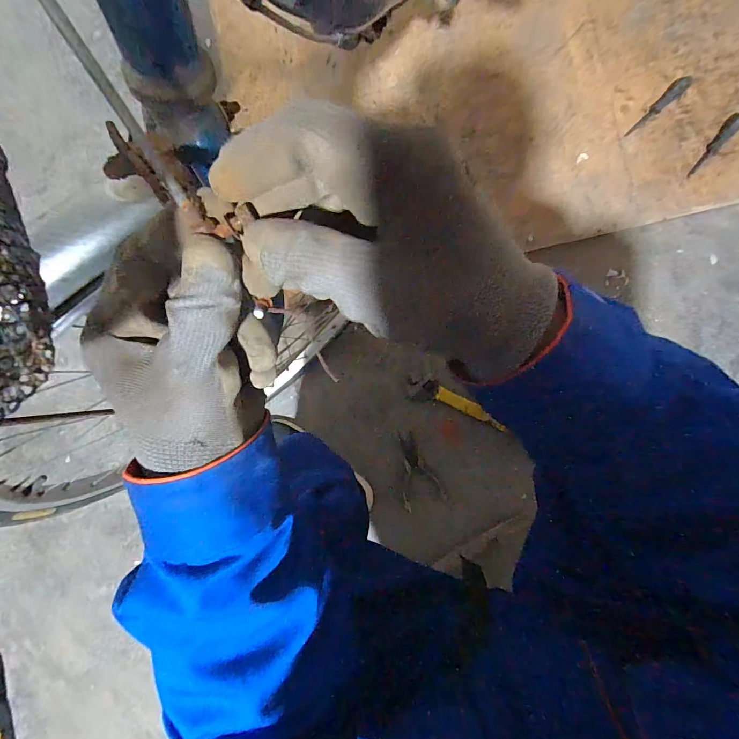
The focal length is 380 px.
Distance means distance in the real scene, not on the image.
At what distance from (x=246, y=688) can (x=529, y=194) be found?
0.825m

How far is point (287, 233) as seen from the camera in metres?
0.157

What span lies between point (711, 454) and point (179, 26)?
1.107ft

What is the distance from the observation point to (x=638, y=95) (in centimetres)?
70.9

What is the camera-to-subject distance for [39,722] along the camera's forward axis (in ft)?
2.851

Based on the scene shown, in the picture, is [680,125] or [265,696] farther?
[680,125]

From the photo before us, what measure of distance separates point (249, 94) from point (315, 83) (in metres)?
0.142

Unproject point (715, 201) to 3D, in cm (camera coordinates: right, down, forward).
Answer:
(63.0, -30.5, 68.6)

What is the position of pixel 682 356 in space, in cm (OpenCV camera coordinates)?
(18.4, -0.8, 22.2)

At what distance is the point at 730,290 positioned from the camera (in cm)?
70.3

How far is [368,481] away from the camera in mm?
781

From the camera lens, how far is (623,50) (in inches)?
28.76

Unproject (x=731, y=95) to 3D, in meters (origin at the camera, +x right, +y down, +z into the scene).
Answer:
(0.676, -0.511, 0.704)

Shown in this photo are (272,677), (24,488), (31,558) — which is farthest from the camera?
(31,558)

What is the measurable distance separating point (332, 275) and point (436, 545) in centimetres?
72.9

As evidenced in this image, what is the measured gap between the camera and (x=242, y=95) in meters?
0.803

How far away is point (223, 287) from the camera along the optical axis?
6.63 inches

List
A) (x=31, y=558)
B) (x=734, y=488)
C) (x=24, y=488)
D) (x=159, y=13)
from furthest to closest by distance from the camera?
1. (x=31, y=558)
2. (x=24, y=488)
3. (x=734, y=488)
4. (x=159, y=13)

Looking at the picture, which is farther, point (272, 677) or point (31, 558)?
point (31, 558)

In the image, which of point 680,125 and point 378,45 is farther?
point 378,45

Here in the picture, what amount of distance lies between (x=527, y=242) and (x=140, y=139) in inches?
29.47

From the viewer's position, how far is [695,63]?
708mm

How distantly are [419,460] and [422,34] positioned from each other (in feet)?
2.834
